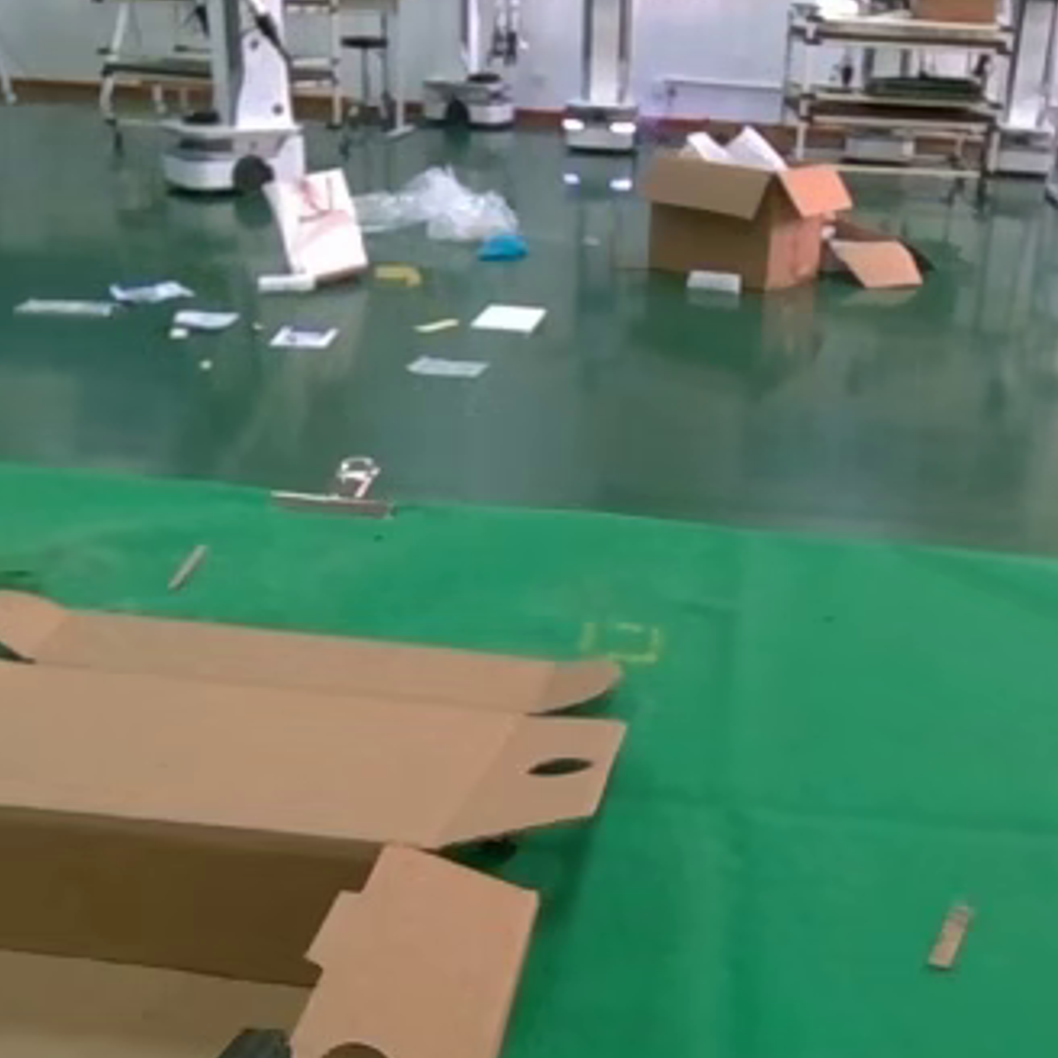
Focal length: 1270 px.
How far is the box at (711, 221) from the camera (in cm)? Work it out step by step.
Physical size ≈ 55.1 cm
Endpoints: (653, 216), (820, 231)
Size in pixels = √((820 - 653)² + (231 - 216)²) = 168 px
Distance = focal length · physical size / size in pixels = 1270 · 55.1 / 168 = 416.5 cm
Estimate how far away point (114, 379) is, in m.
3.125
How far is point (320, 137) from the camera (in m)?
5.532
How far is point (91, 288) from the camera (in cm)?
373.2
